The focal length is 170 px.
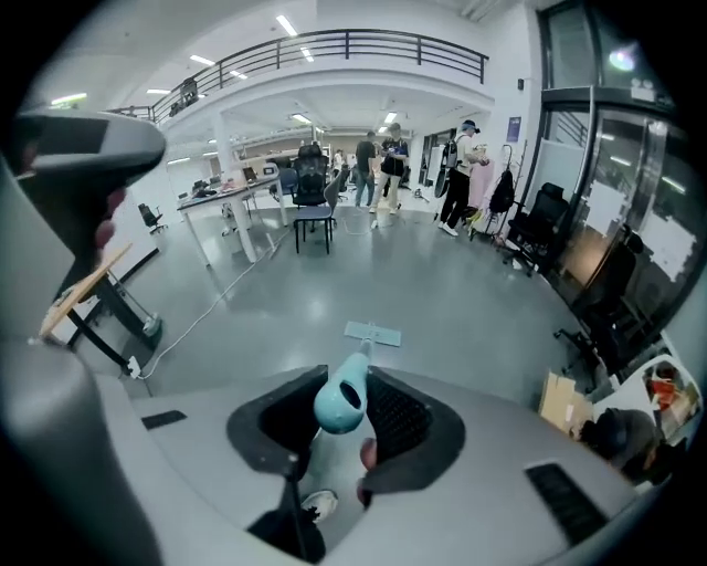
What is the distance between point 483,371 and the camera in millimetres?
798

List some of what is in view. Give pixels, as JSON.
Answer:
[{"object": "end cap", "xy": [341, 402]}]

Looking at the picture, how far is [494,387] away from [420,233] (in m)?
2.081

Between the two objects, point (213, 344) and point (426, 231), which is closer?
point (213, 344)

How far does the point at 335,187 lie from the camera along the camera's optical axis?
1300mm

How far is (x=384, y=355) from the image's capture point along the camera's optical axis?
0.919 m

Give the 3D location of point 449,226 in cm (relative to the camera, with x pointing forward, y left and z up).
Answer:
(245.5, -158.3, 92.8)

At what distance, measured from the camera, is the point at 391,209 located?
9.758 ft

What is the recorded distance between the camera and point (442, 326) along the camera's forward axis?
1073 millimetres

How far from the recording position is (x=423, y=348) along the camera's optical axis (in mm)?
948

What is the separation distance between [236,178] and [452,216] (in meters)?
3.122

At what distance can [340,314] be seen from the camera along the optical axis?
1147 millimetres

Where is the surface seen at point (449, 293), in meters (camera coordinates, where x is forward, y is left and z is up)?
(1.336, -0.837, -0.097)

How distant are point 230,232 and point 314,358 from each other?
5.946ft

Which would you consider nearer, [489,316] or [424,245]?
[489,316]

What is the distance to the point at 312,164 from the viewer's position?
1.996 meters

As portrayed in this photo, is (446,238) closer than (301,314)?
No

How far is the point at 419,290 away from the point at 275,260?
4.709 ft
